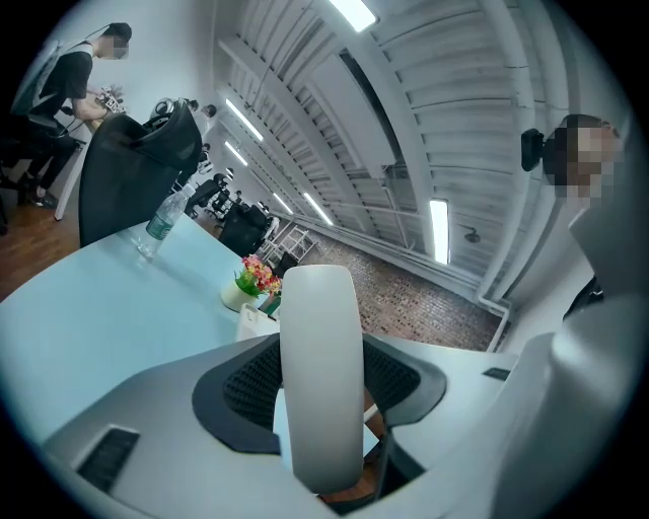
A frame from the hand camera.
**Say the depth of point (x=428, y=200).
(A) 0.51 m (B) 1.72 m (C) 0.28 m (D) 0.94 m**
(B) 1.72 m

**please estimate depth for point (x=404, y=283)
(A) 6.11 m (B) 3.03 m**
(B) 3.03 m

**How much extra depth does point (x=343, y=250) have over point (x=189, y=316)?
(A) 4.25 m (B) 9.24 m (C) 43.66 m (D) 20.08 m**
(A) 4.25 m

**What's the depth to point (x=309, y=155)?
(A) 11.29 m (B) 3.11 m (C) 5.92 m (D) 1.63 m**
(B) 3.11 m

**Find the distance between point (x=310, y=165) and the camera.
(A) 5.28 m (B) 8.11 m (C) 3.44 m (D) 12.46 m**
(C) 3.44 m

